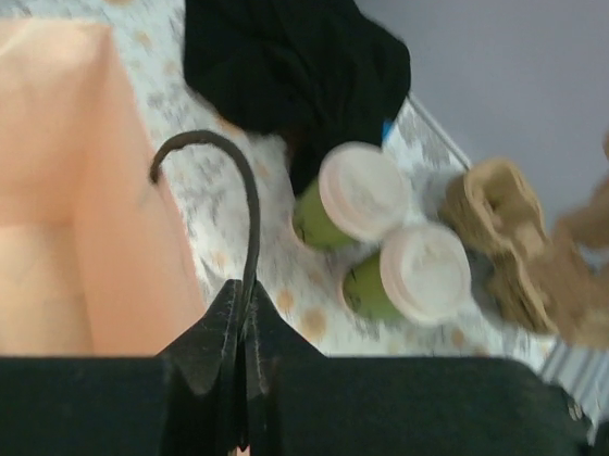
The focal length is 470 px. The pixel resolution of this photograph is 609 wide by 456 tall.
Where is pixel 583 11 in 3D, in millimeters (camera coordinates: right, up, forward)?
(308, 242, 553)

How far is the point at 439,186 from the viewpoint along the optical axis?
63.7cm

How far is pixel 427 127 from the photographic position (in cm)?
66.5

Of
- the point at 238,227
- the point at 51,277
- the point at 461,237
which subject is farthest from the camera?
the point at 461,237

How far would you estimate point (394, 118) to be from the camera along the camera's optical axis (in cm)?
59.0

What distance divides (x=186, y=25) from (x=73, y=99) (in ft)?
0.984

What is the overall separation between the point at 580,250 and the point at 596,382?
47.6 cm

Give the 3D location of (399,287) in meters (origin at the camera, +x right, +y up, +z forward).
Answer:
(0.080, -0.051, 0.413)

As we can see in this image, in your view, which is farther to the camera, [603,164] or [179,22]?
[603,164]

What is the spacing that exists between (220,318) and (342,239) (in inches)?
13.71

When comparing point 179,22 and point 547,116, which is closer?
point 179,22

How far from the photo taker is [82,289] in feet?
1.252

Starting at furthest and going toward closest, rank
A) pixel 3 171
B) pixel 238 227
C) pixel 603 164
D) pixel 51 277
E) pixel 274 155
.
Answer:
pixel 603 164 > pixel 274 155 > pixel 238 227 > pixel 51 277 > pixel 3 171

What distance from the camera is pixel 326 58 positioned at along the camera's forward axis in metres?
0.537

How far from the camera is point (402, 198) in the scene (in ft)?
1.455

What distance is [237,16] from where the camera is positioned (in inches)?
21.83

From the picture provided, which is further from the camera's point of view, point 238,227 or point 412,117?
point 412,117

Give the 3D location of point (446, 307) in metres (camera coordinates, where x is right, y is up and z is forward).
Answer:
(0.122, -0.070, 0.425)

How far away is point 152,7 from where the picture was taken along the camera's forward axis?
0.529 m

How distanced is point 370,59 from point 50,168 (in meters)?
0.374

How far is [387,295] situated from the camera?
42.0 centimetres

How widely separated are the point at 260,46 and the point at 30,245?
33.0cm

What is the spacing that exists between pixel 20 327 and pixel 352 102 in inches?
15.84
